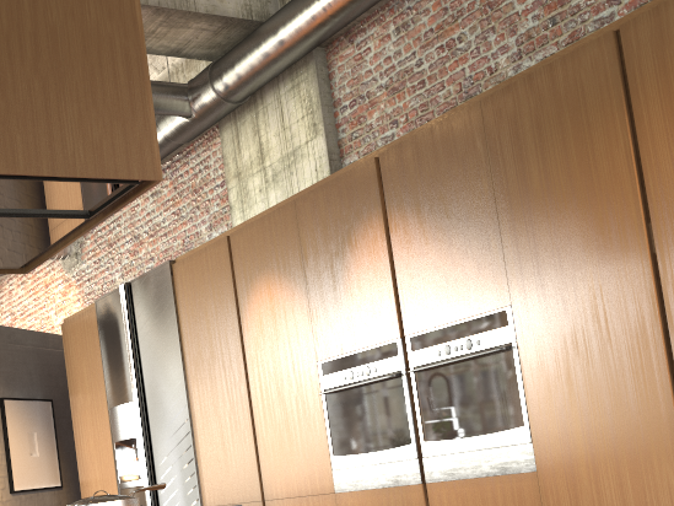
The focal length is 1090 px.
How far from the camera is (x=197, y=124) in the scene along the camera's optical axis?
8915 mm

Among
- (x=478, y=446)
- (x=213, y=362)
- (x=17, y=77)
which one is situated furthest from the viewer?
(x=213, y=362)

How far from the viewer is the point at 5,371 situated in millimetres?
10483

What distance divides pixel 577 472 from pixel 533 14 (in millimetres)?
2809

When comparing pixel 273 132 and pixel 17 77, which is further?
pixel 273 132

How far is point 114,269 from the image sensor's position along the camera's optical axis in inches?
451

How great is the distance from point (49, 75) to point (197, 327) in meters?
3.98

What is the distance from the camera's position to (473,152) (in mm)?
5371

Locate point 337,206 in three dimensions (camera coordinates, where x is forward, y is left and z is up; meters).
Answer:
(6.37, 0.00, 0.26)

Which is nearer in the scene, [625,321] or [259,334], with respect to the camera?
[625,321]

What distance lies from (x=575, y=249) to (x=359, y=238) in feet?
5.49

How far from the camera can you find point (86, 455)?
383 inches

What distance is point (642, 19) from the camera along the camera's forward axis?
14.7ft

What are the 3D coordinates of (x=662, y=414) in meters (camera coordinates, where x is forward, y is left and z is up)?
(4.37, -1.34, -0.66)

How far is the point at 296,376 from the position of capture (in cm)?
676

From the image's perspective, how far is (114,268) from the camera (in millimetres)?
11430

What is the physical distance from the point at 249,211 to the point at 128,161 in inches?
185

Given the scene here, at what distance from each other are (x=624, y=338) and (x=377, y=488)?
204cm

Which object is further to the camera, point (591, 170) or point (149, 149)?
point (591, 170)

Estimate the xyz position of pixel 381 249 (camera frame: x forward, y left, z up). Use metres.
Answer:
(6.01, -0.24, 0.01)

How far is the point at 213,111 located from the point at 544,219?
4263mm

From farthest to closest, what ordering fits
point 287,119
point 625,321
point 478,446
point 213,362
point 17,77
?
point 287,119 → point 213,362 → point 478,446 → point 625,321 → point 17,77

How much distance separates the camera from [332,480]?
6435 millimetres
